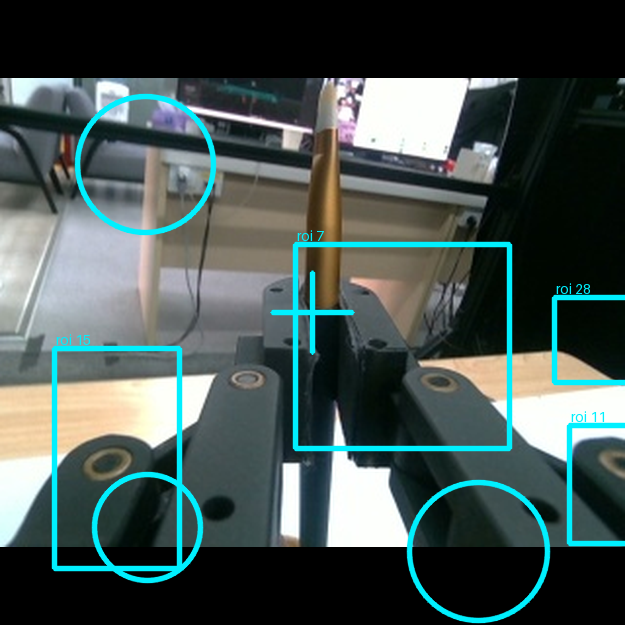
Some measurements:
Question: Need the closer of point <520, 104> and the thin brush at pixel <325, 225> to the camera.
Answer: thin brush at pixel <325, 225>

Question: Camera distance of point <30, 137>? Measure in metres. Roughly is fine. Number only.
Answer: 2.6

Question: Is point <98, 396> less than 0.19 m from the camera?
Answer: no

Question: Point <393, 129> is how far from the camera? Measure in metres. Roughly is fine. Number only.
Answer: 1.9

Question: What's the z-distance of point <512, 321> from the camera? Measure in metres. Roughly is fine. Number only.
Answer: 1.4

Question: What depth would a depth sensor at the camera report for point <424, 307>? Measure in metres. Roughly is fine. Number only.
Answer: 2.0

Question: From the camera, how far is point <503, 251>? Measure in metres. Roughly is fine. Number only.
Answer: 1.4

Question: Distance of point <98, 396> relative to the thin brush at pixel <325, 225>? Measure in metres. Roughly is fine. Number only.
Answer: 0.3

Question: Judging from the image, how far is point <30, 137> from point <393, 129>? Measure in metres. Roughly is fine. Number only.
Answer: 2.4

